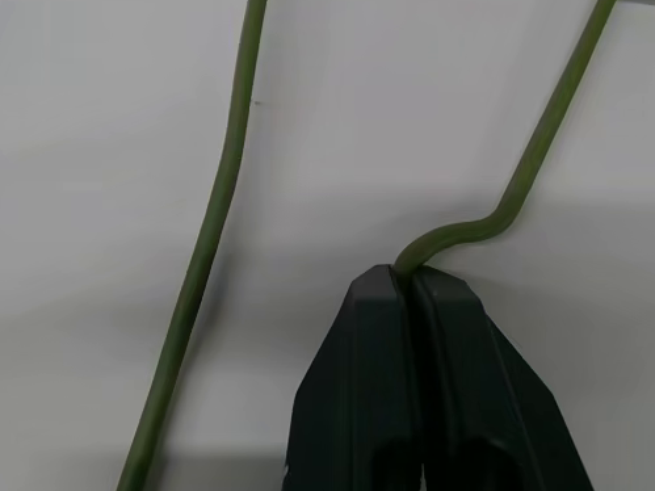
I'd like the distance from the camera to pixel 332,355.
Estimated at 7.0cm.
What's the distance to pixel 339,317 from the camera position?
Pixel 339,317 sits about 7.7cm away.
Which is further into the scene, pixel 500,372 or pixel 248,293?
Pixel 248,293 is the farther one.
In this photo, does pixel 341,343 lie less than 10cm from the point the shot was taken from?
Yes
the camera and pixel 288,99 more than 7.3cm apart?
Yes
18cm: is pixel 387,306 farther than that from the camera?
No
